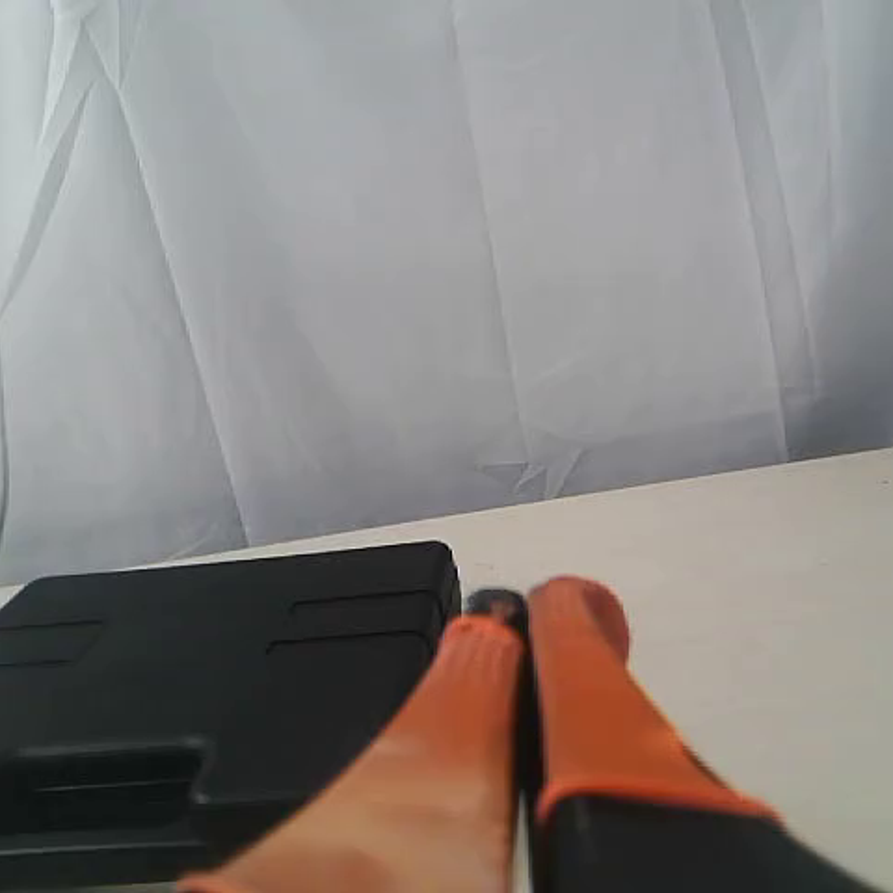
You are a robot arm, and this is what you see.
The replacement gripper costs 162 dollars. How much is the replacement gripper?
The replacement gripper costs 162 dollars.
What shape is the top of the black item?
It is roughly rectangular with rounded corners.
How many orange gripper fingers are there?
There are two orange gripper fingers.
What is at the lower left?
It is a black plastic case with a handle.
The case at x=183, y=698 is the target. How far do I shift sideways and vertically to align? Give it in mm.
162 millimeters to the left / 211 millimeters down.
Is the case at x=183, y=698 still farther away than 170 millimeters along the line the tool tip is pointing? Write 1 for yes and 0 for no.
1
